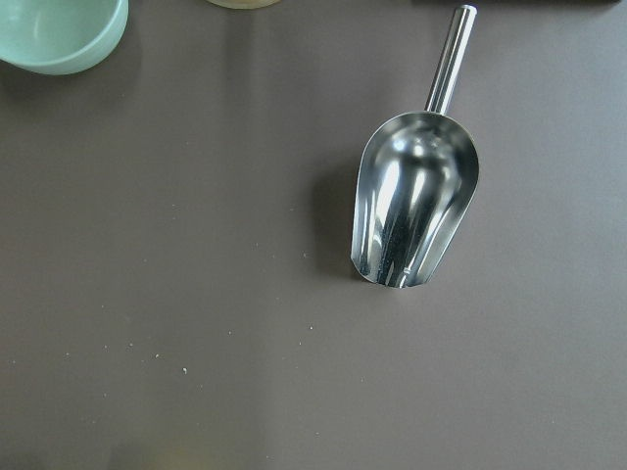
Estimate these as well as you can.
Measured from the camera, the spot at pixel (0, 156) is 41 centimetres away.
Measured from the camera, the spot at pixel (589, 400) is 38 centimetres away.
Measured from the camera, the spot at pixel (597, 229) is 40 centimetres away.
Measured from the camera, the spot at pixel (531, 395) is 38 centimetres away.
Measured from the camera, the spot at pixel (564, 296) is 39 centimetres away.
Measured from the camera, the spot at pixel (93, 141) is 41 centimetres away.
